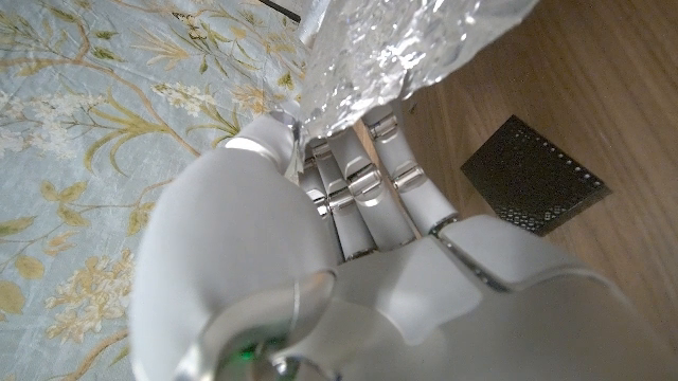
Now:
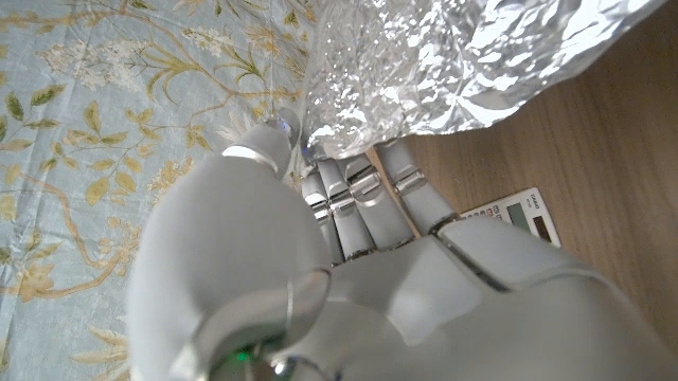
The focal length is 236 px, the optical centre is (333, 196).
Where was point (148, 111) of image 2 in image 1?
[80, 185]
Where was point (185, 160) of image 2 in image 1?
[121, 254]
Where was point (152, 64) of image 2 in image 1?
[102, 123]
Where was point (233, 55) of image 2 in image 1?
[214, 115]
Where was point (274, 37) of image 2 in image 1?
[266, 98]
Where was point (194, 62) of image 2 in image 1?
[162, 122]
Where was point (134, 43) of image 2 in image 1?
[83, 98]
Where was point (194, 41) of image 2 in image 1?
[167, 98]
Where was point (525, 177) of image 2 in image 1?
out of view
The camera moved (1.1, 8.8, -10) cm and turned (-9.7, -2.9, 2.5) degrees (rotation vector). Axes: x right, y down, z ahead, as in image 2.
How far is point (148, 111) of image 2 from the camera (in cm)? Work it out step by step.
Same point in image 1: (80, 185)
Lens distortion: small, but non-square pixels can throw off triangulation
Estimated depth ~ 42.6 cm
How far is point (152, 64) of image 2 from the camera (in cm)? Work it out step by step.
Same point in image 1: (102, 123)
Lens distortion: small, but non-square pixels can throw off triangulation
Estimated depth ~ 45.7 cm
